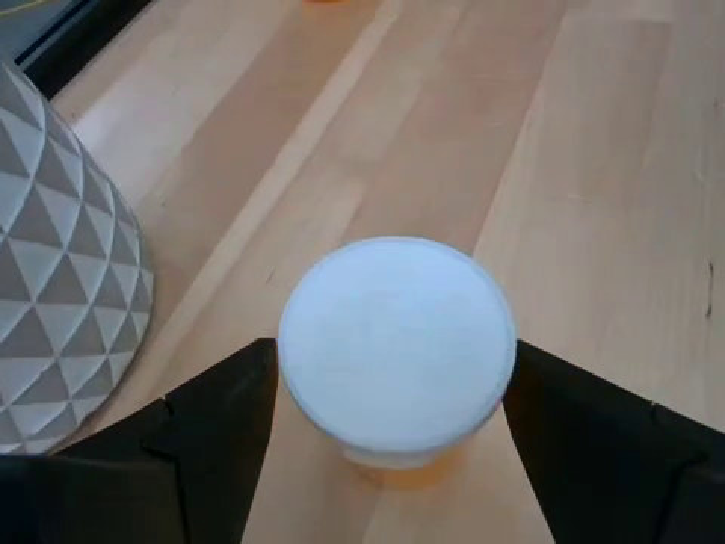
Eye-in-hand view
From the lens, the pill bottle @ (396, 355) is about 94 millimetres away.
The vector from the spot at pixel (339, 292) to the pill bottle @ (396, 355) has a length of 18 millimetres.
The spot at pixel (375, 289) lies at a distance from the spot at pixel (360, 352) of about 14 millimetres.
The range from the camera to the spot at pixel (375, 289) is 101 millimetres.
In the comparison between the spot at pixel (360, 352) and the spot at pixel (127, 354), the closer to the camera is the spot at pixel (360, 352).
